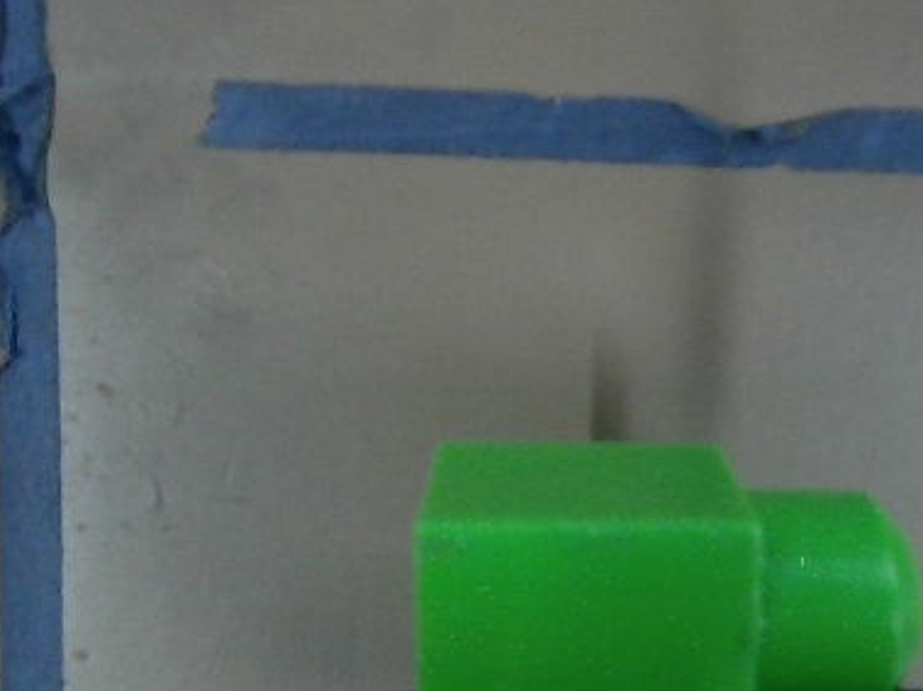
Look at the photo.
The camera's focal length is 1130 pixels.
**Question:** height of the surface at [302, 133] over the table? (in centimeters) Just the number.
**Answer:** 0.0

